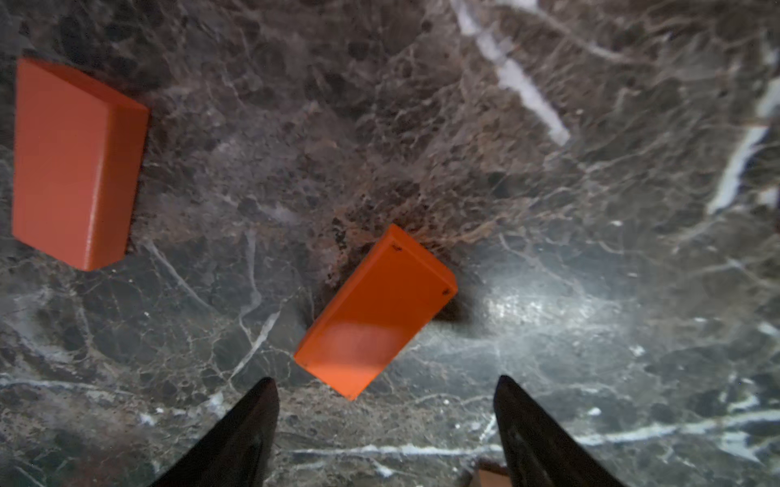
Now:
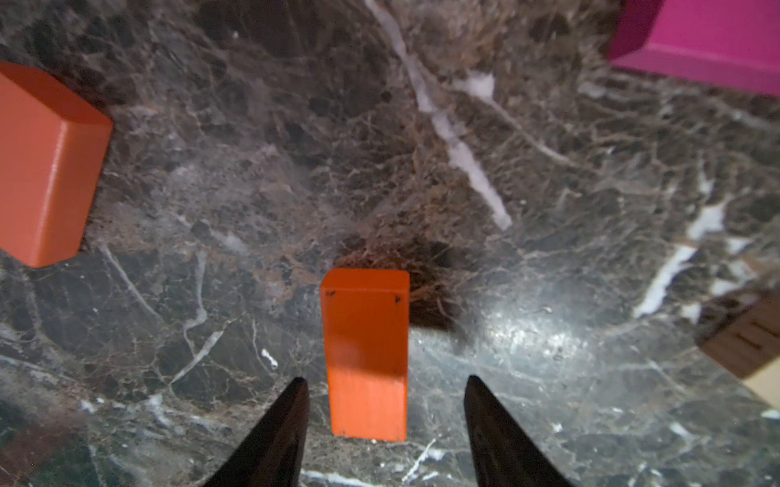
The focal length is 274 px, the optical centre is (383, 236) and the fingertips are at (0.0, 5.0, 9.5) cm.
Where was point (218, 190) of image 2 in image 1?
[262, 160]
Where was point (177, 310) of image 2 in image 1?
[230, 297]
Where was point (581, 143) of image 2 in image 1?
[635, 36]
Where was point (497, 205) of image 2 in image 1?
[553, 120]
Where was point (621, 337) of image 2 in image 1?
[696, 239]
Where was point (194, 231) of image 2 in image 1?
[241, 210]
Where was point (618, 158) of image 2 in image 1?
[675, 44]
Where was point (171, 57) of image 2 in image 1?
[202, 28]
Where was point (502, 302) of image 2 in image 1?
[568, 224]
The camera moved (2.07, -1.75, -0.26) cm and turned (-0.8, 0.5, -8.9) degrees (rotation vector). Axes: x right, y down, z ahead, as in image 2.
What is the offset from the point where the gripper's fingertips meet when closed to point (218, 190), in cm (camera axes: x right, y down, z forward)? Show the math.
Match in image 1: (262, 160)
Lens distortion: small
With the camera's turn undone = (262, 160) rotated by (0.8, -0.5, 8.9) degrees = (272, 137)
Disparity in x = 272 − 218 = 54 px
Pixels from centre = 272 − 383 = -111 px
Depth = (focal length × move right − pixels from centre × move ahead) / disparity = (274 × 2.07 − (-111) × (-0.26)) / 54 = (567.18 − 28.86) / 54 = 538.32 / 54 = 10.0 cm
Right of the camera = (x − centre x) × depth / focal length = (218 − 383) × 10.0 / 274 = -6.0 cm
Down from the camera = (y − centre y) × depth / focal length = (190 − 236) × 10.0 / 274 = -1.7 cm
Offset = (right, down, depth) − fingertips = (-6.0, -1.7, 10.0) − (0.0, 5.0, 9.5) = (-6.0, -6.7, 0.5) cm
Would the fingertips close on that exact spot? no
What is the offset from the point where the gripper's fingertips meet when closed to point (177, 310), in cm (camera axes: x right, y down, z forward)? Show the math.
Match in image 1: (230, 297)
Lens distortion: small
With the camera's turn undone = (230, 297) rotated by (0.8, -0.5, 8.9) degrees = (220, 269)
Disparity in x = 220 − 177 = 43 px
Pixels from centre = 220 − 383 = -163 px
Depth = (focal length × move right − pixels from centre × move ahead) / disparity = (274 × 2.07 − (-163) × (-0.26)) / 43 = (567.18 − 42.38) / 43 = 524.8 / 43 = 12.2 cm
Right of the camera ≈ -9.2 cm
Down from the camera ≈ 3.1 cm
Offset = (right, down, depth) − fingertips = (-9.2, 3.1, 12.2) − (0.0, 5.0, 9.5) = (-9.2, -1.9, 2.7) cm
Would the fingertips close on that exact spot? no
